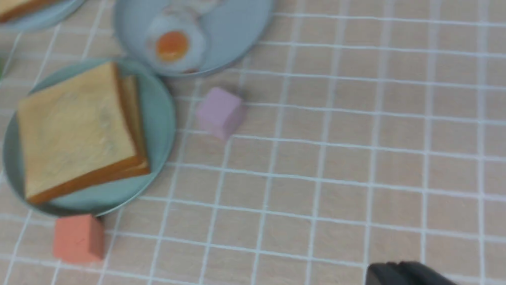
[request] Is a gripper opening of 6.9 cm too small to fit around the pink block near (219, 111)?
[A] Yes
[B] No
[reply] B
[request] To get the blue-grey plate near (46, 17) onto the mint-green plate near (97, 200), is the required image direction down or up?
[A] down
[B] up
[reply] A
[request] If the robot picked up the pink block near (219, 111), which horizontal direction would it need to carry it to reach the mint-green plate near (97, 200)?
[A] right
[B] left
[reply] B
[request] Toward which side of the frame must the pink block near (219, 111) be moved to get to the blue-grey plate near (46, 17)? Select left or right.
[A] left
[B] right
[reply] A
